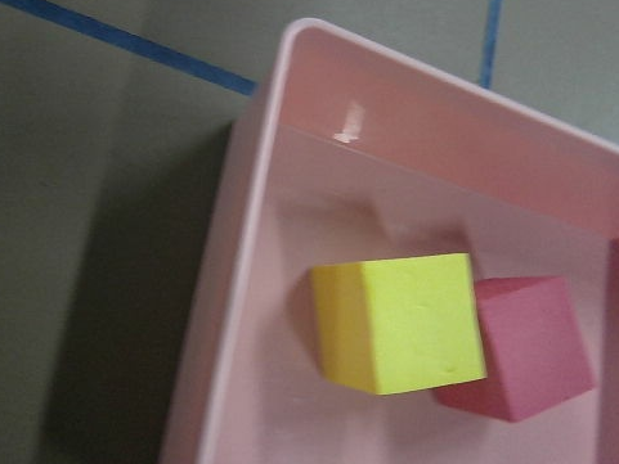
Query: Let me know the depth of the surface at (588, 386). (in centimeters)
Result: Depth: 33.4 centimeters.
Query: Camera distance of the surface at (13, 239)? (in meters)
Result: 0.282 meters, roughly.
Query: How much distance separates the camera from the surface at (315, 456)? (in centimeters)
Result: I'd say 33.3 centimeters.
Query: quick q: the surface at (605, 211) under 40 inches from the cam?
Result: Yes.
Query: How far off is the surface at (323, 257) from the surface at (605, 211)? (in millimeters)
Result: The distance is about 184 millimeters.
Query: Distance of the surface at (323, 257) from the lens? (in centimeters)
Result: Its depth is about 34.6 centimeters.
